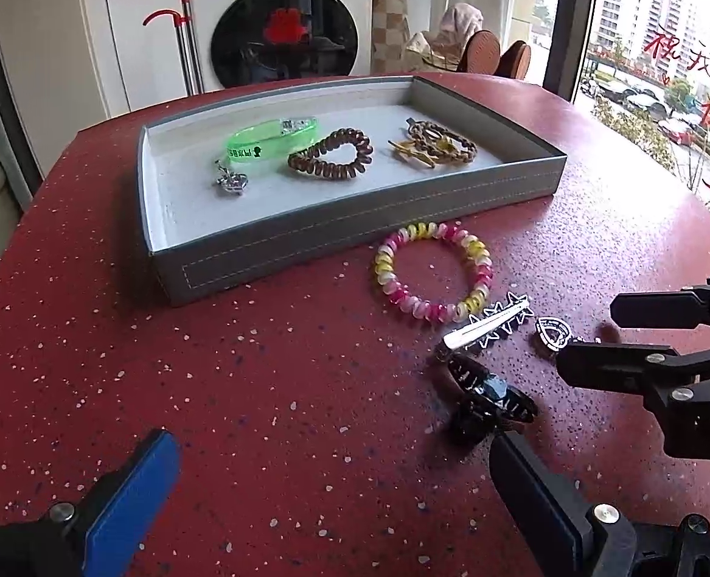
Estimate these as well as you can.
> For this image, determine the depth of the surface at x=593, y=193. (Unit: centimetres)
29 cm
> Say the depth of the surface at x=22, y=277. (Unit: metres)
0.20 m
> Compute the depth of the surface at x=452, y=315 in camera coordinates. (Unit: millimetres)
170 mm
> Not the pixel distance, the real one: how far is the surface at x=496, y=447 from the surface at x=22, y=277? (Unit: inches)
12 in
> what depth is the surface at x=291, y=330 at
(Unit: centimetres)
17 cm
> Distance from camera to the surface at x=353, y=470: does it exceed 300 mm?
nope
